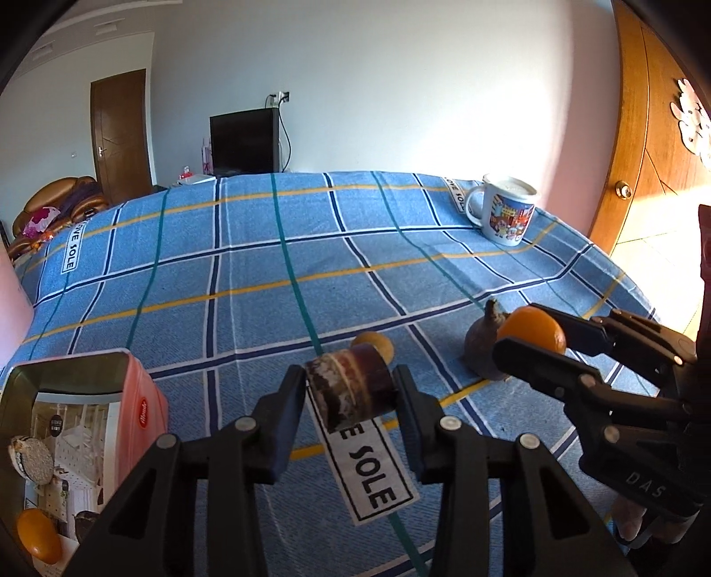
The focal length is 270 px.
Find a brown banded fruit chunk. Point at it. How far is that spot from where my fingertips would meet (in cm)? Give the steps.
Where the fingertips would meet: pixel (347, 374), depth ≈ 13.1 cm
Brown banded fruit chunk: pixel (352, 388), depth ≈ 9.9 cm
Ahead = object depth - fingertip depth = 9.9 - 13.1 = -3.2 cm
Right of the fingertips ≈ 0.2 cm
Down from the fingertips ≈ -0.3 cm
Total distance = √(ahead² + right² + down²) = √((-3.2)² + 0.2² + (-0.3)²) = 3.2 cm
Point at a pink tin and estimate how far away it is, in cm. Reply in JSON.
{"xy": [143, 399], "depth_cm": 10.7}
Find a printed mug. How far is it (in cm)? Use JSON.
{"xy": [504, 215], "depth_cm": 34.3}
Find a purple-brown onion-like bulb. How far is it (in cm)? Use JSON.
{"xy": [482, 344], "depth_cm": 16.3}
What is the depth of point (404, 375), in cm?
10.7
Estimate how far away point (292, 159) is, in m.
1.47
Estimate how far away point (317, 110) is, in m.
1.20
